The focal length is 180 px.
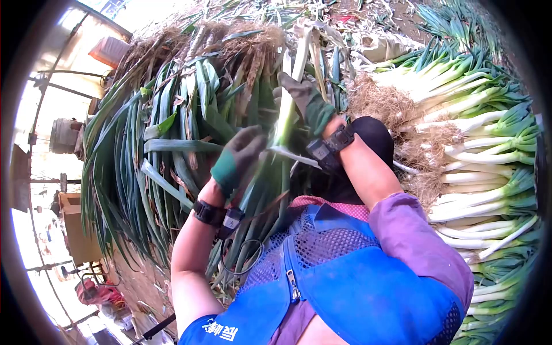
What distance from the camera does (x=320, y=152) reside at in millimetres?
331

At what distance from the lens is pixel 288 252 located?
244mm

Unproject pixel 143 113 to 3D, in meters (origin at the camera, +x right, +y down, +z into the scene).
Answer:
(-0.427, -0.198, 0.405)

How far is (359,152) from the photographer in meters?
0.303

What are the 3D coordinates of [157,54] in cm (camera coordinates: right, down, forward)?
(-49.9, -49.9, 45.6)

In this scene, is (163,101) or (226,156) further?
(163,101)

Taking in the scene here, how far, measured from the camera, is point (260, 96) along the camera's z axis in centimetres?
61.4

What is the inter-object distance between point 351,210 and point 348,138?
8.07 inches

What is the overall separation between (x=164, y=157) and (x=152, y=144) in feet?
0.174

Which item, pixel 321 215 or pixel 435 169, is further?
pixel 435 169

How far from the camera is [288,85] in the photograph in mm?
313

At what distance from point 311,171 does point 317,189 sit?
11.7cm

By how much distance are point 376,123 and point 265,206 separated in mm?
337

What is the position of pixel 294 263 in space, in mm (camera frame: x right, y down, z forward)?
(21, 119, 225)

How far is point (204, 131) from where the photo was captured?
1.378 ft

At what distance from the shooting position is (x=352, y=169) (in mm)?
329

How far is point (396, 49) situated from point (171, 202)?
1280 mm

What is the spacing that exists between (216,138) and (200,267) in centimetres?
32.2

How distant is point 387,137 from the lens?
1.248 feet

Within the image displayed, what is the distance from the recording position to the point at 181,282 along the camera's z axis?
0.245 meters
